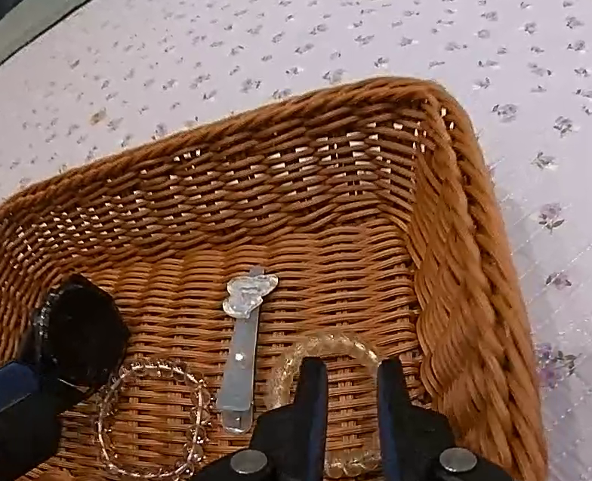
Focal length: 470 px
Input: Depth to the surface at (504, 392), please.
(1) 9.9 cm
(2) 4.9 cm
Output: (1)
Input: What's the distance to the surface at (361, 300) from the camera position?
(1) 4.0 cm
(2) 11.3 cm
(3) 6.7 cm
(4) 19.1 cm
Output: (4)
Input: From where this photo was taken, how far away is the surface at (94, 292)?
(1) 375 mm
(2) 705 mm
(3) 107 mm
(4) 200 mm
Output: (4)
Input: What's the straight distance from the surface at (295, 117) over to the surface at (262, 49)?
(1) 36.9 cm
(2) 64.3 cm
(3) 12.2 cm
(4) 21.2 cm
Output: (4)
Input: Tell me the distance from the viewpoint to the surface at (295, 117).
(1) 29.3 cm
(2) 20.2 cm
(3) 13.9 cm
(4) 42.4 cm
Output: (2)
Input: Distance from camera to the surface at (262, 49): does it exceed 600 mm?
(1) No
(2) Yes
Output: (1)
